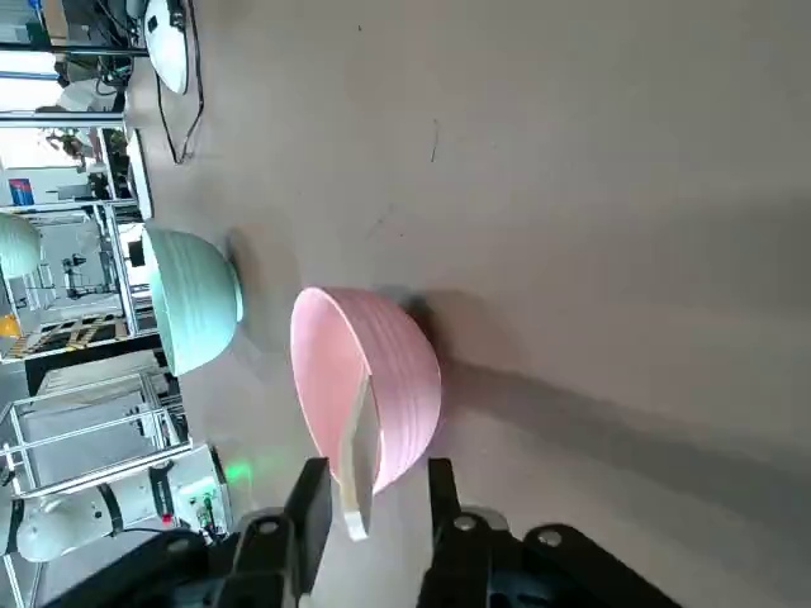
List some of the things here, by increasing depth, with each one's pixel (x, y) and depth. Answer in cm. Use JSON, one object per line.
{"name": "white spatula", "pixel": [359, 445], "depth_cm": 15.6}
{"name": "pink bowl", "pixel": [340, 336], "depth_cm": 31.7}
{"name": "mint green bowl", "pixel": [197, 294], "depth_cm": 58.0}

